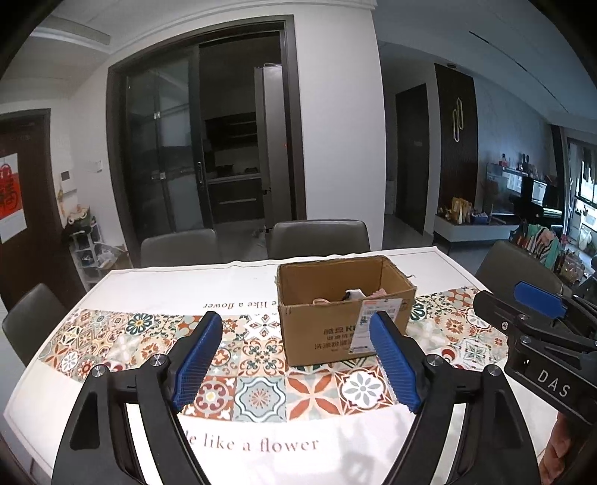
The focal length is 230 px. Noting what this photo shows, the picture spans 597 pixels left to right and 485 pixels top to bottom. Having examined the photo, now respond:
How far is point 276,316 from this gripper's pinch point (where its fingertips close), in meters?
0.433

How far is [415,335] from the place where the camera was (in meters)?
0.436

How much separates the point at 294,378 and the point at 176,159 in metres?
1.706

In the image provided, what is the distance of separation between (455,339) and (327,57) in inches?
65.87

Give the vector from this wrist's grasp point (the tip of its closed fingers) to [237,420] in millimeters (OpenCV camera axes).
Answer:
(-96, 239, 164)

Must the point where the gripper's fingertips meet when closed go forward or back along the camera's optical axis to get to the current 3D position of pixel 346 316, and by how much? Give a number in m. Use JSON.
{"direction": "forward", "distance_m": 0.221}

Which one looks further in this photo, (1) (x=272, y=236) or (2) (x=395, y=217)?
(2) (x=395, y=217)

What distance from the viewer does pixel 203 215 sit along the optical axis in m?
1.645

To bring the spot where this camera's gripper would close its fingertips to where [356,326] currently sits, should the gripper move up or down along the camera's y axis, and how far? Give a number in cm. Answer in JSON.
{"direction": "down", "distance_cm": 8.8}

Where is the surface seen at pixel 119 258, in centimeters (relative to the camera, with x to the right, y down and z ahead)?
(-148.9, 4.2, 151.7)

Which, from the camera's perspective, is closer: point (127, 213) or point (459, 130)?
point (127, 213)

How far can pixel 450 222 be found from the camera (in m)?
2.107

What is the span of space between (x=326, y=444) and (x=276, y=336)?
0.876 ft

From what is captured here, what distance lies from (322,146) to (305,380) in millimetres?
1397

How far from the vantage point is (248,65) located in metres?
2.438

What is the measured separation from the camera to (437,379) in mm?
69

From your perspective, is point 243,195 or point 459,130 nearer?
point 459,130

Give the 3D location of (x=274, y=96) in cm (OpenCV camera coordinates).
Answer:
(-15.7, -113.4, 137.0)

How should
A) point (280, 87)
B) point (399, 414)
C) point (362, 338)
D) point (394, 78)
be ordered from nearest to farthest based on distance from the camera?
point (399, 414), point (362, 338), point (280, 87), point (394, 78)

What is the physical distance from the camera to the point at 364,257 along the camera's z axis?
18.68 inches

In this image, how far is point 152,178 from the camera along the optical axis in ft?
4.968

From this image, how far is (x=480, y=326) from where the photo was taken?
0.413 m

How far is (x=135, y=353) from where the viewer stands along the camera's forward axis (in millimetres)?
410

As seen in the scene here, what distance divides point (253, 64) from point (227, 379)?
3.649m

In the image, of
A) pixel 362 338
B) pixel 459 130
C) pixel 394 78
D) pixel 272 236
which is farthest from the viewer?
pixel 394 78

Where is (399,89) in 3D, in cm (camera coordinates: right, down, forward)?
(160.1, -254.8, 261.3)

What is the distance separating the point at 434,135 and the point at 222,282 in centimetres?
281.9
